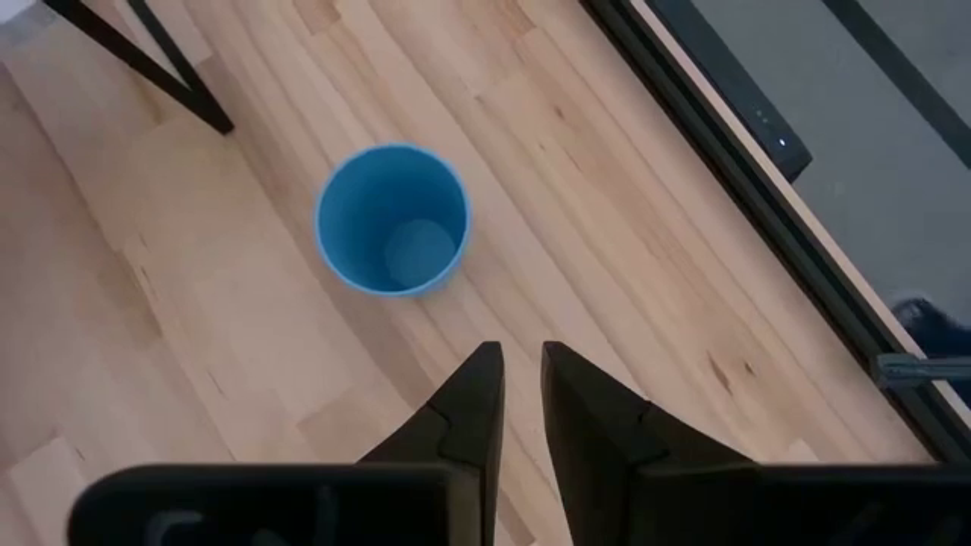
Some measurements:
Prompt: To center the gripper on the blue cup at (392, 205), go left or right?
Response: left

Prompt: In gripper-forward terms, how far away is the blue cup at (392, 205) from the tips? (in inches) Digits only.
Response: 8.6

